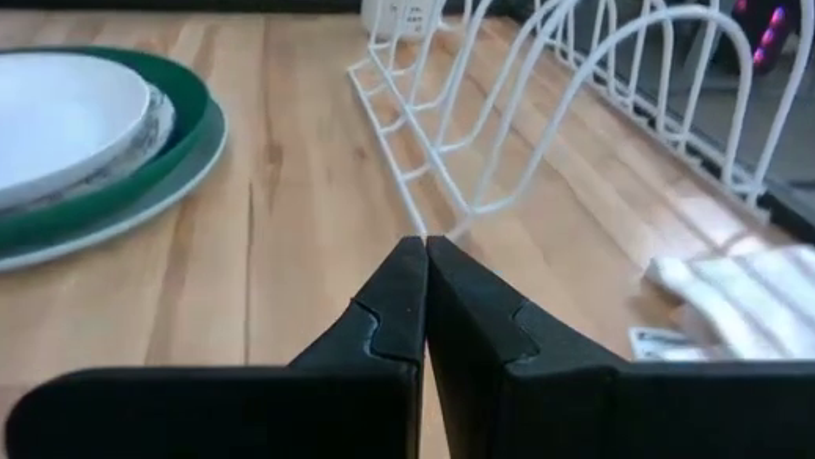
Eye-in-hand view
* **the white rack seen at [746, 190] left-right relation to gripper:** right
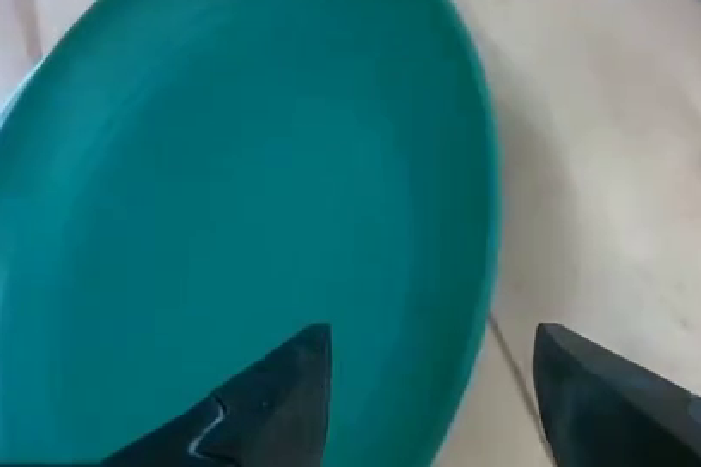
* **the dark green plate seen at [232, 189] left-right relation to gripper:** left
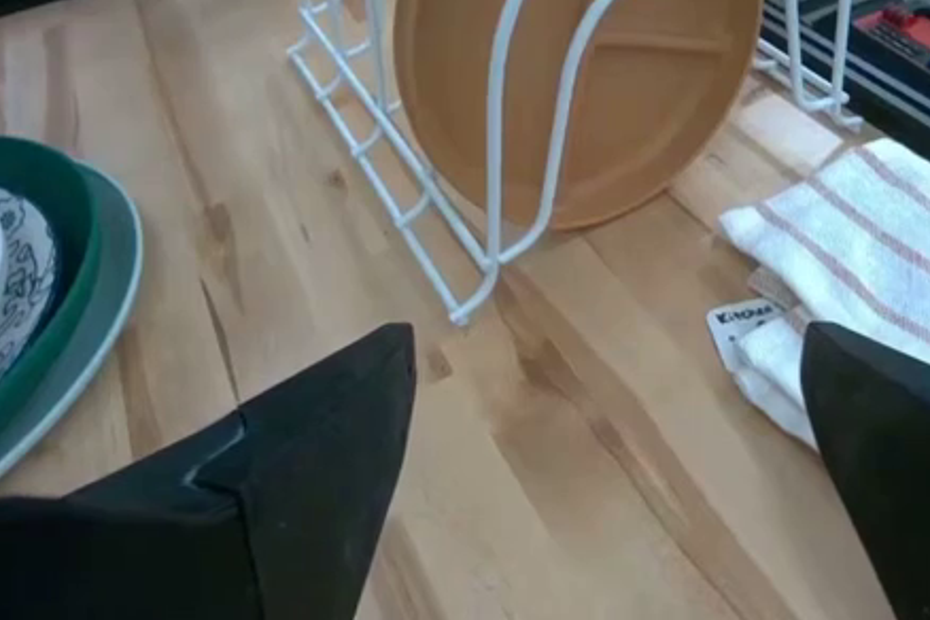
* **the brown plate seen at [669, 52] left-right relation to gripper:** right
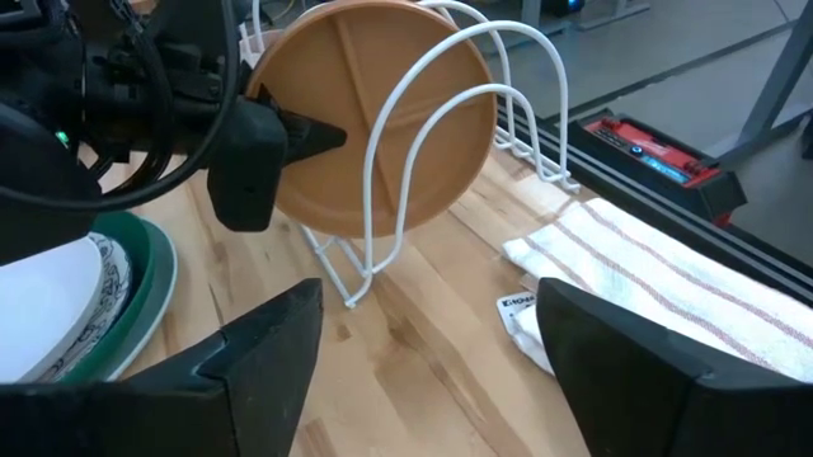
* **the white rack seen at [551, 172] left-right relation to gripper:** right
